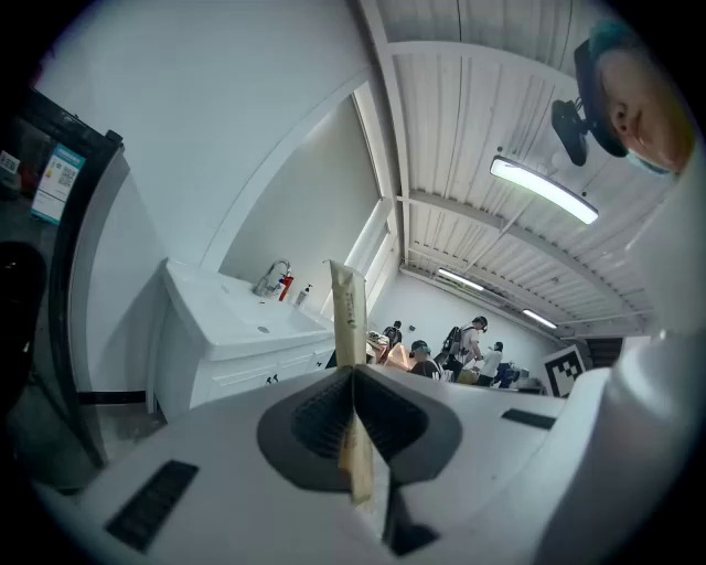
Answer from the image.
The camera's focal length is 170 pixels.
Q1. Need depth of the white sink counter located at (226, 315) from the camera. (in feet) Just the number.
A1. 1.7

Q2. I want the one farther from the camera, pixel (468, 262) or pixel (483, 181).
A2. pixel (468, 262)

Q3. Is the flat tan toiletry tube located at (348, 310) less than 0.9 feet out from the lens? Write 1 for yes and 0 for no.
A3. 1

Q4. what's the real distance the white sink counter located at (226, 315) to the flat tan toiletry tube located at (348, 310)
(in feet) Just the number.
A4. 2.1

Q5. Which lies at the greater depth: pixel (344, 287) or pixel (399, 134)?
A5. pixel (399, 134)

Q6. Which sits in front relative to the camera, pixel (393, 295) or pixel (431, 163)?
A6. pixel (431, 163)

